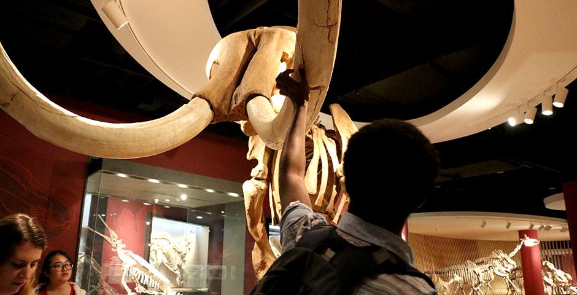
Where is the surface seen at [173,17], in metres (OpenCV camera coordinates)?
(-0.97, -1.09, 3.69)

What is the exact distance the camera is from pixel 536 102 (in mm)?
5430

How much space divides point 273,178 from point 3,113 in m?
3.13

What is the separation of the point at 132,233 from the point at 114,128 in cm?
380

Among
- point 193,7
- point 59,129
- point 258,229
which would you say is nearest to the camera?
point 59,129

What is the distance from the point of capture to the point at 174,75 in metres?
4.60

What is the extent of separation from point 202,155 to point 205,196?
2.63ft

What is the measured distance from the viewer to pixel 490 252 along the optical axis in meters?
22.7

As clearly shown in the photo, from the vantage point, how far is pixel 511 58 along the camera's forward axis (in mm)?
4352

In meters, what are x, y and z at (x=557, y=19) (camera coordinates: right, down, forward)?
(2.26, -1.07, 3.67)

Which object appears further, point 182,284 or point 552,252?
point 552,252

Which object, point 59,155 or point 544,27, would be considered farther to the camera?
point 59,155

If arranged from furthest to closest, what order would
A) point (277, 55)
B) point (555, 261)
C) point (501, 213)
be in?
point (555, 261), point (501, 213), point (277, 55)

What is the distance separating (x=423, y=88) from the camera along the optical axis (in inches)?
263

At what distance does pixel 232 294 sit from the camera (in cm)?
555

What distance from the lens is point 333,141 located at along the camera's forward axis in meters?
3.96

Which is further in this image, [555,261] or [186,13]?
[555,261]

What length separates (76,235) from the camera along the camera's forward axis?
15.6 ft

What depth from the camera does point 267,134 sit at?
1.74 meters

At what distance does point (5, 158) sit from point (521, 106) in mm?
6027

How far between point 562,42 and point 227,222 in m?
4.10

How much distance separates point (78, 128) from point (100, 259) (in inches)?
150

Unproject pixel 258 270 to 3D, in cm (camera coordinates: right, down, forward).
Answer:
(-21, 83, 296)
